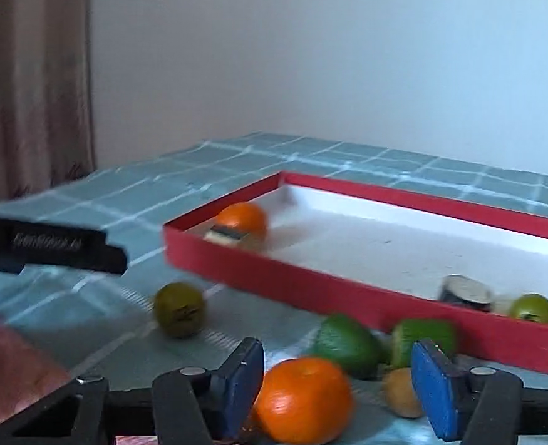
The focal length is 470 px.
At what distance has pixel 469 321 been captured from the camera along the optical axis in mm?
241

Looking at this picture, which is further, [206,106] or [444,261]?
[206,106]

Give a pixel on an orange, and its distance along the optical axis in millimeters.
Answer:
(303, 400), 185 millimeters

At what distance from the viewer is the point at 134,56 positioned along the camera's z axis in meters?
1.14

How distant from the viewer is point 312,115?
1039mm

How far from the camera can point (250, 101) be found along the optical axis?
3.535 ft

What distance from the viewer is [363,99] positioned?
0.99 m

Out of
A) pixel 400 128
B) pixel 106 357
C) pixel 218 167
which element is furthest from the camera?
pixel 400 128

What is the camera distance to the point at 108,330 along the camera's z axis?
28.5 centimetres

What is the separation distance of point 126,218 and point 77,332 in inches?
8.36

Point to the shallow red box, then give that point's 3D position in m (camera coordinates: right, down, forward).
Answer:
(380, 299), at (0.062, 0.045, 0.268)

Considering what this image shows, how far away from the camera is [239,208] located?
0.38 meters

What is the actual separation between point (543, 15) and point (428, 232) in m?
0.71

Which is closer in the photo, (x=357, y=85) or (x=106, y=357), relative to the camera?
(x=106, y=357)

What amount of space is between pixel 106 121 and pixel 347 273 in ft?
3.49

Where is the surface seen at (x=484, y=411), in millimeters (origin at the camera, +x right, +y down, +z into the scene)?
(36, 33, 71)

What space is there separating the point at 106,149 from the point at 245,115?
17.10 inches

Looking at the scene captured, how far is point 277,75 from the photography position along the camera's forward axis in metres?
1.04

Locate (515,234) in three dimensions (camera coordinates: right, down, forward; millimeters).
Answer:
(218, 10, 386)
